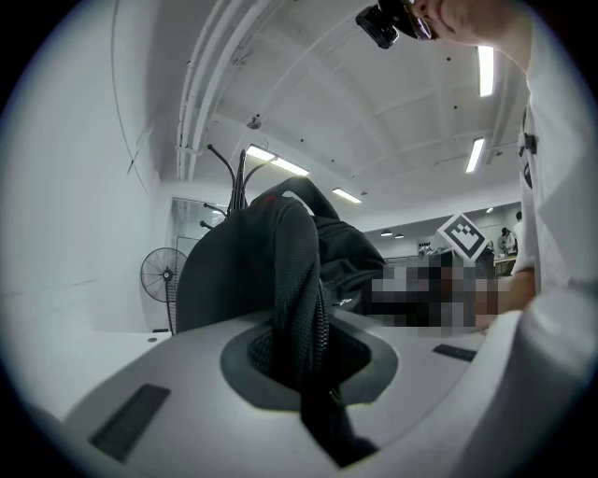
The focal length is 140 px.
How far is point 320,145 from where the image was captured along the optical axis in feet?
9.467

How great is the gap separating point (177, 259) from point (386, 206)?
5729 mm

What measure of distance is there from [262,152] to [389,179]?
4051mm

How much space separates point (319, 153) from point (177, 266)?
3891mm

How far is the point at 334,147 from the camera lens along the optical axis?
9.686ft

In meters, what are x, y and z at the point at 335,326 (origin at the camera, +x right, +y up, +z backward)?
(0.020, -0.052, -0.073)

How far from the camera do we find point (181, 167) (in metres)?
1.806

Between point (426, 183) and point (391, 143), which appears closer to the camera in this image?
point (391, 143)

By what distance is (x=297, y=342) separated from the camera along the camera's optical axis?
72 millimetres

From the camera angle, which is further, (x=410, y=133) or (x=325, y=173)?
(x=325, y=173)

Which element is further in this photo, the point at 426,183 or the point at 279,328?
the point at 426,183

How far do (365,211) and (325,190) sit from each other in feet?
5.464

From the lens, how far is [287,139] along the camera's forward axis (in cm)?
263.1

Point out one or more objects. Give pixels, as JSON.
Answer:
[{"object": "mesh shoulder strap", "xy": [297, 280]}]

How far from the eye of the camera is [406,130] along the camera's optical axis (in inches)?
84.85

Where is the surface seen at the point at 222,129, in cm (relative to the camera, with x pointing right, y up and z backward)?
(-142.2, 197.9, -199.1)

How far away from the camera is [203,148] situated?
221.9 centimetres

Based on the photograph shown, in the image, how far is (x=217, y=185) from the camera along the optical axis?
261.5 cm
